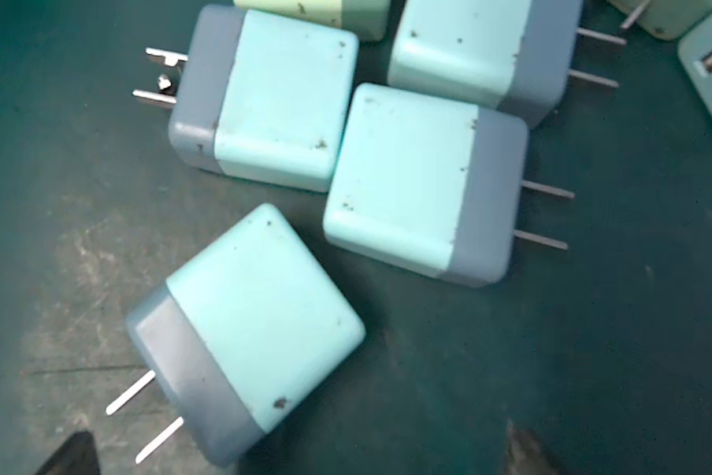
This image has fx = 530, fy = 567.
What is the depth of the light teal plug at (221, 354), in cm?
12.2
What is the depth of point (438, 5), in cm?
15.3
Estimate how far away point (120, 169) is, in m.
0.17
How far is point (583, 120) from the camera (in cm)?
16.6
